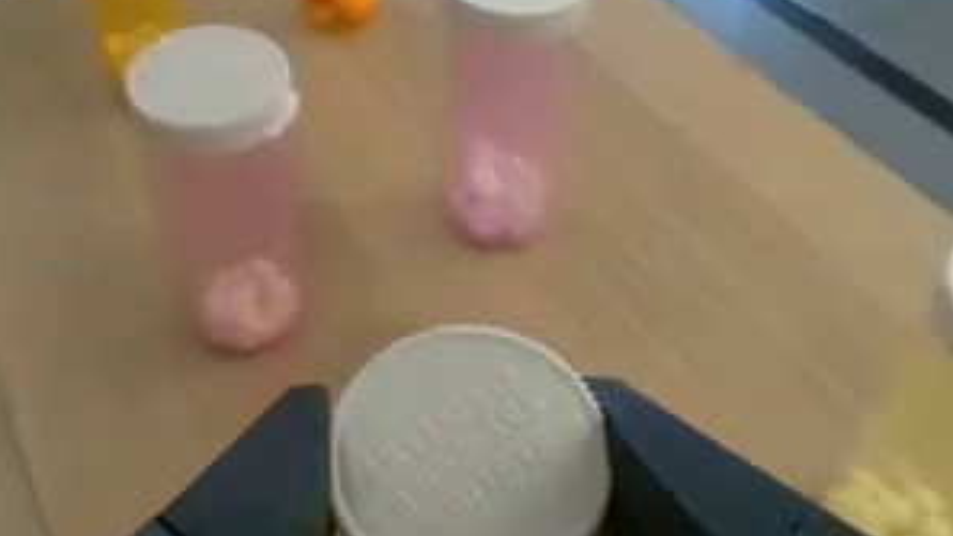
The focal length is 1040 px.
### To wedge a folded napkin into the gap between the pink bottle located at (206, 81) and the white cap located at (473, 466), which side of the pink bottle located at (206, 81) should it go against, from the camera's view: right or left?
Right

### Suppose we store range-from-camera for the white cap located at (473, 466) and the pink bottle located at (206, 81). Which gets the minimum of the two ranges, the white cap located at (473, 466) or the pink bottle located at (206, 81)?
The white cap

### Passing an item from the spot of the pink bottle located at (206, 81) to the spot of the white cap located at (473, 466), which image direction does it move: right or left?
Right

